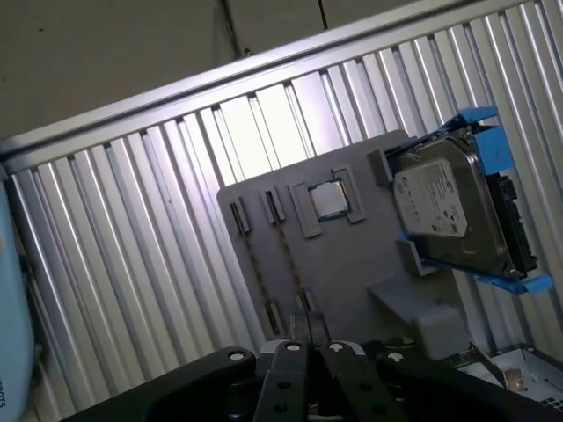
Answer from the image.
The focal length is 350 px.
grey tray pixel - (352, 265)
